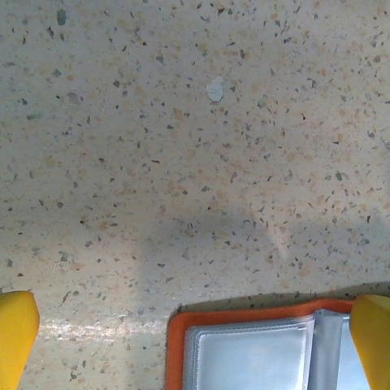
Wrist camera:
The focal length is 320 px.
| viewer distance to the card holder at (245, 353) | 14.0 cm |
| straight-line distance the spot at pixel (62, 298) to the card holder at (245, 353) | 8.2 cm |
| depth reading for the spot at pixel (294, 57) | 14.0 cm |
